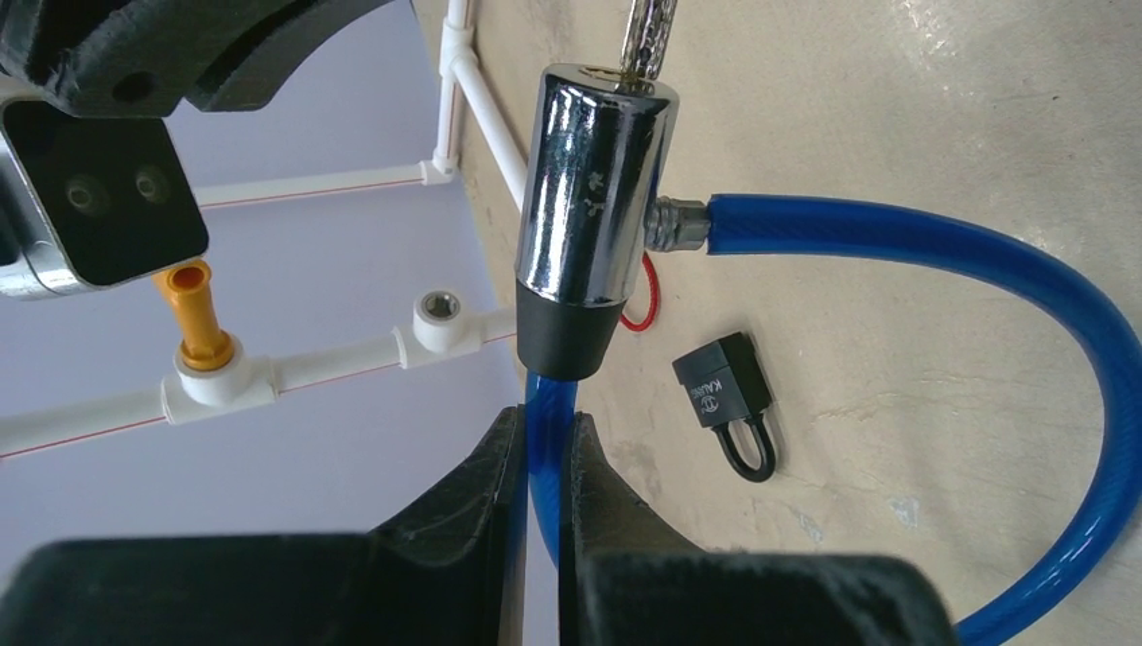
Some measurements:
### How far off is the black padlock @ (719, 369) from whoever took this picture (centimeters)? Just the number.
34.1

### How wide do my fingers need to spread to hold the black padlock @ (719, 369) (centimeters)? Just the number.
4.5

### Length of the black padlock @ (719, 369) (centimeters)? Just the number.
8.5

